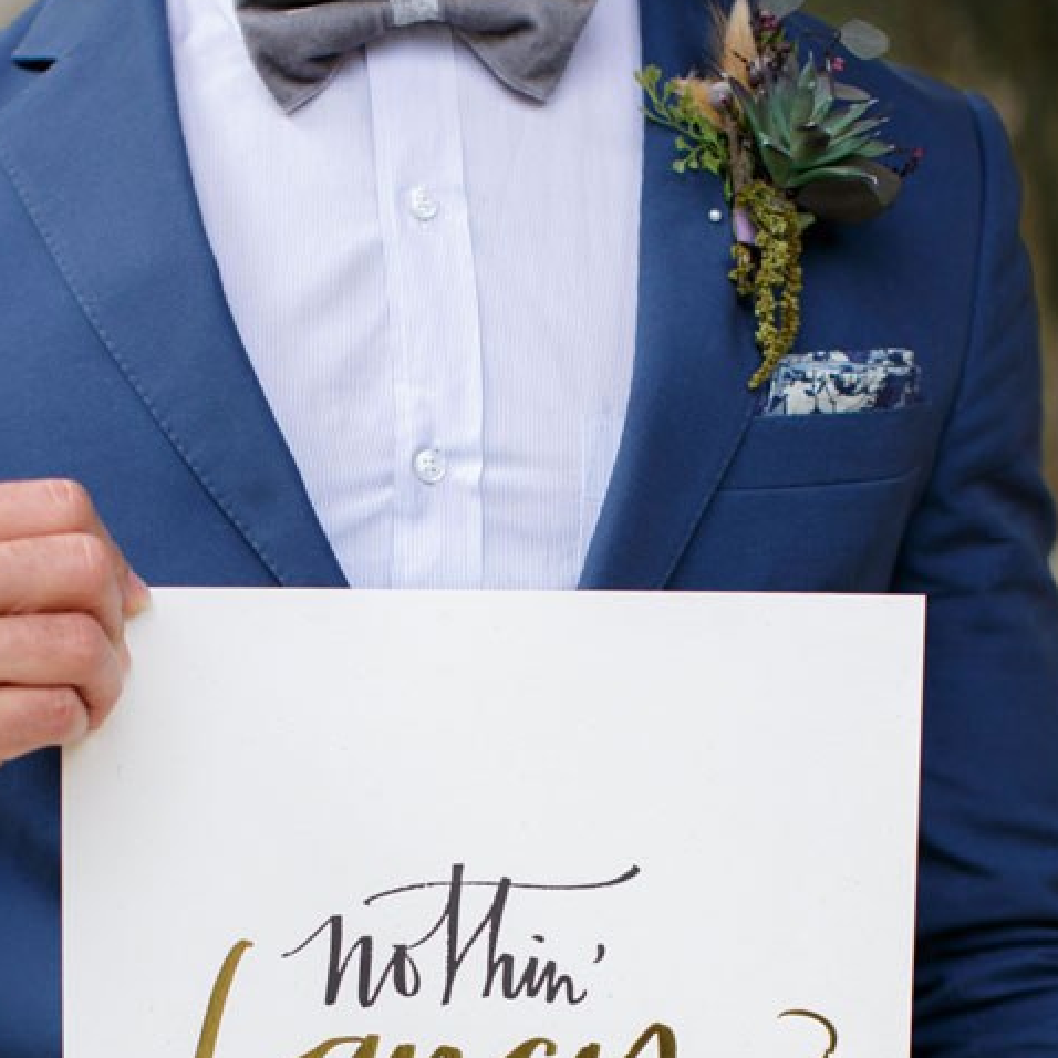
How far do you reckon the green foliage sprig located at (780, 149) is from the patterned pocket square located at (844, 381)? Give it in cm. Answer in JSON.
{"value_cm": 8}
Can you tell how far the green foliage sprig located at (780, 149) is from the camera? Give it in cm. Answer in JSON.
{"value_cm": 123}
